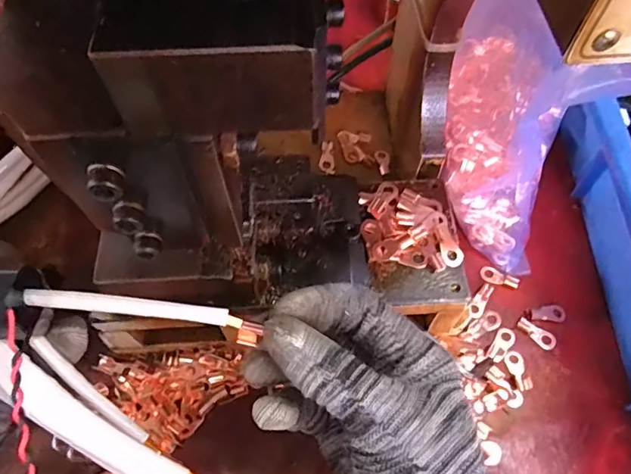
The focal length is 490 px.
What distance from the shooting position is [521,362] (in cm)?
30.6

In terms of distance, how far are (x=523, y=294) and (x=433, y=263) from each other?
0.322 feet

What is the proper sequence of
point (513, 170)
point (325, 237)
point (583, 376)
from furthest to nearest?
point (513, 170)
point (583, 376)
point (325, 237)

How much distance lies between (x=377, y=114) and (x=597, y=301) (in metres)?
0.21

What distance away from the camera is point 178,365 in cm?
29.9

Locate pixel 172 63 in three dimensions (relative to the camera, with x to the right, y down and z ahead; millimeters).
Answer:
(-35, -42, 118)

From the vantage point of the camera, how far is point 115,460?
19.2cm

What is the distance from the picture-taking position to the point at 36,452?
0.28 m

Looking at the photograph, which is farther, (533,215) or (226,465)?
(533,215)

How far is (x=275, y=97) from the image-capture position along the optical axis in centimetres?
13.2

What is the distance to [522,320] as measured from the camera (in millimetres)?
321

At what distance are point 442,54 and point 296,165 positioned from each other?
105 mm

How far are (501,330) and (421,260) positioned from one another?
89 millimetres

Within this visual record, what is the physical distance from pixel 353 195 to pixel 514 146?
13.3 cm

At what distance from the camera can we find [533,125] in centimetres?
33.8

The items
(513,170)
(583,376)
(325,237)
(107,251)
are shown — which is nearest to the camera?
(107,251)

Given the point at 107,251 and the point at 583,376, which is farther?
the point at 583,376

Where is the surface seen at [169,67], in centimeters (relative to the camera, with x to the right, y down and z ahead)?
(-3.6, -4.1, 11.9)

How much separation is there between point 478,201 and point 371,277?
0.412 feet

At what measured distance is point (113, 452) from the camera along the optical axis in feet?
0.63

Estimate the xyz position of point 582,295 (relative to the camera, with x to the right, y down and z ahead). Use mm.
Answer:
(181, 40, 329)

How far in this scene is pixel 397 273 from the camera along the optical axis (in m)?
0.27

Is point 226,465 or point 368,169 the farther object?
point 368,169
